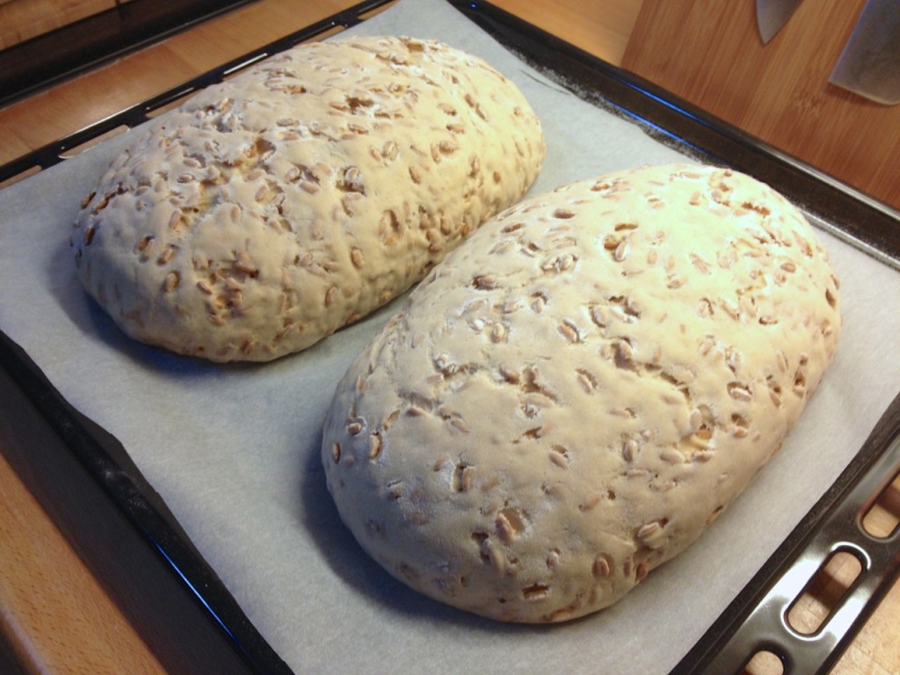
Is the unbaked bread loaf at x=580, y=388's width under 30cm?
1: Yes 2: No
Answer:
1
